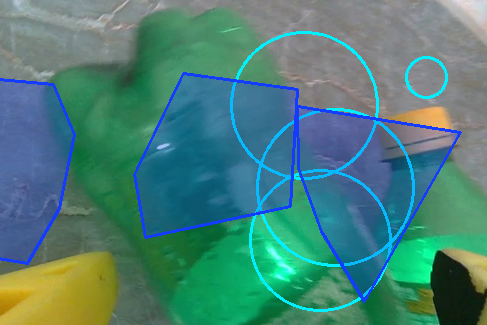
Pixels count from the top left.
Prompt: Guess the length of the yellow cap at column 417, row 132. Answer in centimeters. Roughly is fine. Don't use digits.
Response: three centimetres

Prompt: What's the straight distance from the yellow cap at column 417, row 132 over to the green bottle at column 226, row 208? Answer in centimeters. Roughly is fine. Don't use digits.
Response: ten centimetres

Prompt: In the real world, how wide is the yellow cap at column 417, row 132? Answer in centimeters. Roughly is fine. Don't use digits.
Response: two centimetres

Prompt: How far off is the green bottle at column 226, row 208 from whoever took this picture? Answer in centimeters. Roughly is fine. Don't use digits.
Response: eight centimetres

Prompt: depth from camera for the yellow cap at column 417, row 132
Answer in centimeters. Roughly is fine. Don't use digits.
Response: fifteen centimetres

